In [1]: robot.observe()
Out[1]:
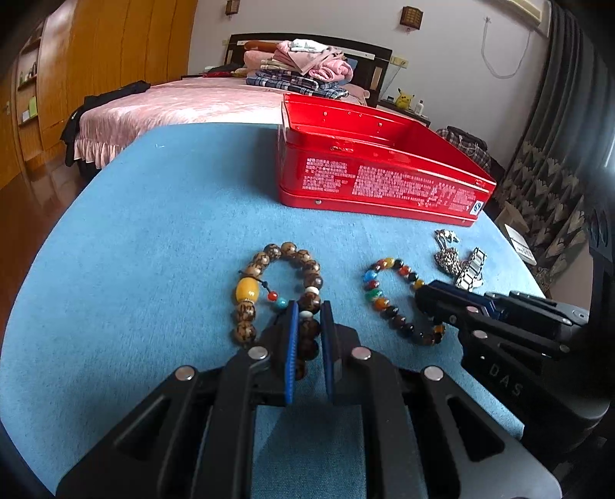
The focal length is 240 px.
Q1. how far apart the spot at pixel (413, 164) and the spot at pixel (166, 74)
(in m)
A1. 3.708

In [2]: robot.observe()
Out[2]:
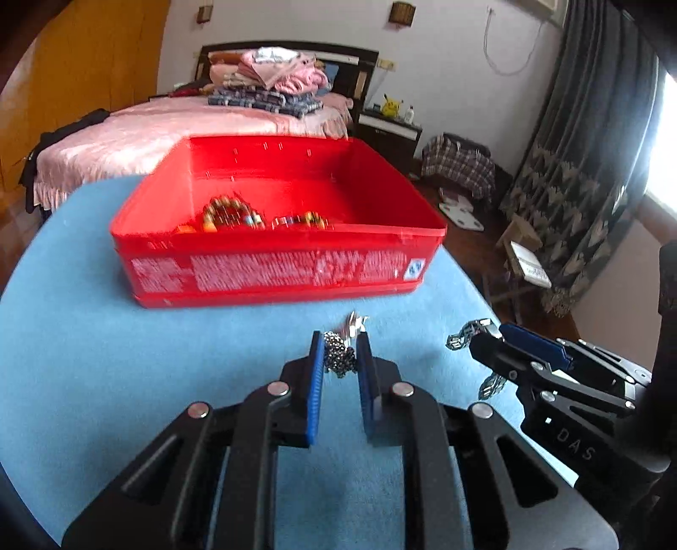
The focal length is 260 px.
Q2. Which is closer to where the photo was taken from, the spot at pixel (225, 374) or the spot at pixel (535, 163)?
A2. spot at pixel (225, 374)

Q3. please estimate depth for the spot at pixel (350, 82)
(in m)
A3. 1.763

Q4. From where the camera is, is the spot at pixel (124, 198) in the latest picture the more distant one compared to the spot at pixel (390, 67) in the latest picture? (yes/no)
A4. No.

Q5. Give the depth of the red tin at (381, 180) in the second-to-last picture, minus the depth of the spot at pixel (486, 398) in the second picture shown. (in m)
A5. 0.055

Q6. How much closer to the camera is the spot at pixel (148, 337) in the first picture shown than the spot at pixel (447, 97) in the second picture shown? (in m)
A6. 1.595

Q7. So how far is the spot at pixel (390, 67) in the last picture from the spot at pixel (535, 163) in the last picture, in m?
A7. 1.423

